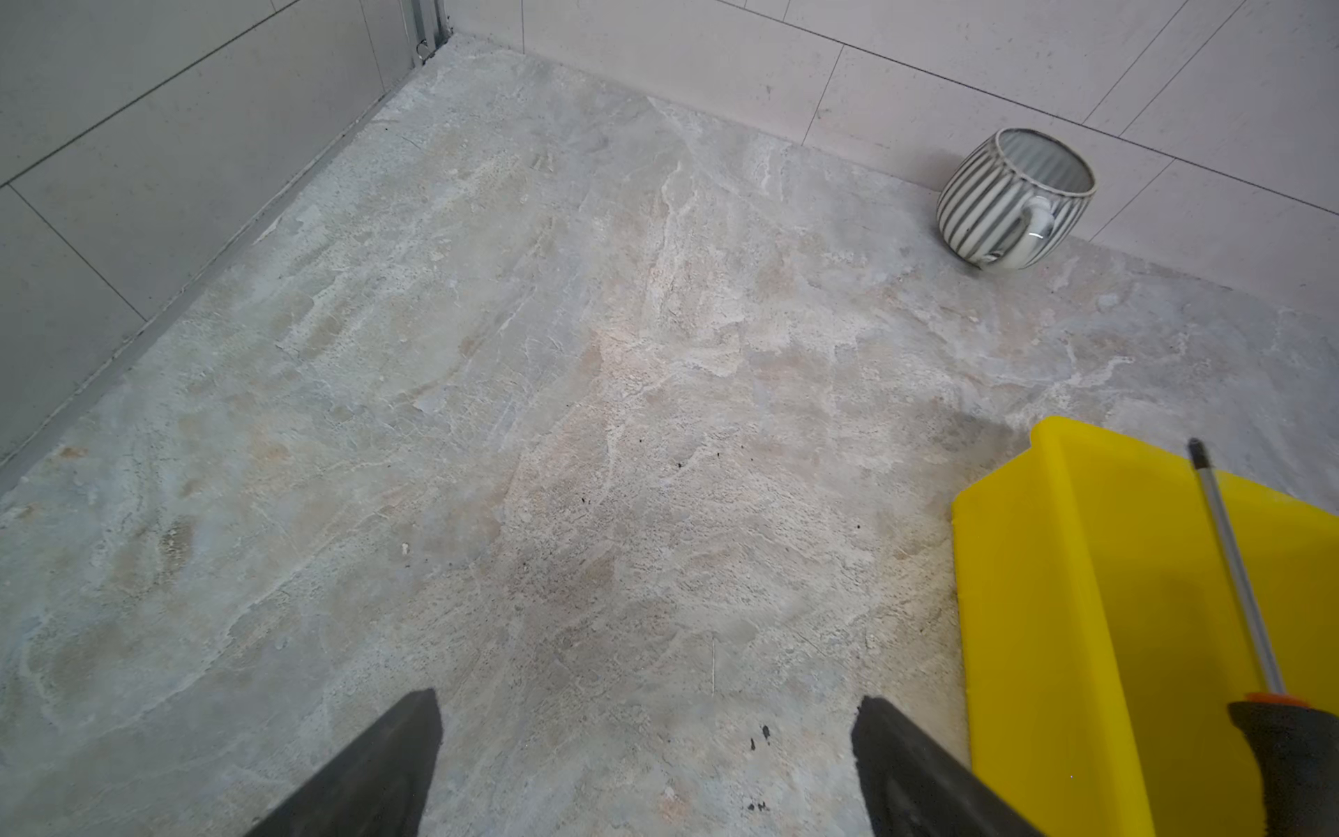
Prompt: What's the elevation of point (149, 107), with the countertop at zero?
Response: 44 millimeters

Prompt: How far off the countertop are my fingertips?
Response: 123 millimeters

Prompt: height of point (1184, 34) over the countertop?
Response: 137 millimeters

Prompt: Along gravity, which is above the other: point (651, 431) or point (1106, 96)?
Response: point (1106, 96)

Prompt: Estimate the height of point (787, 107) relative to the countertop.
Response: 15 millimeters

